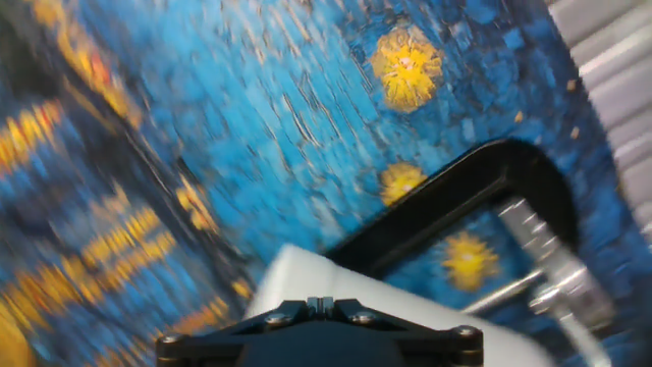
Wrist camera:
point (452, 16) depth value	14.2 inches
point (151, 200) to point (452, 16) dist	11.6 inches
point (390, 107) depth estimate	15.0 inches
